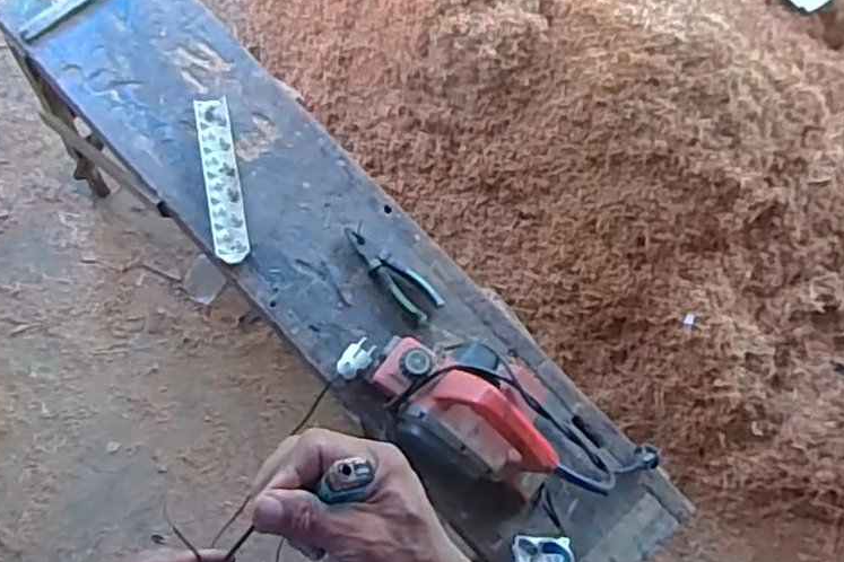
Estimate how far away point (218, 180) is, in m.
1.101
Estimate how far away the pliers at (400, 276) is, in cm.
108.7
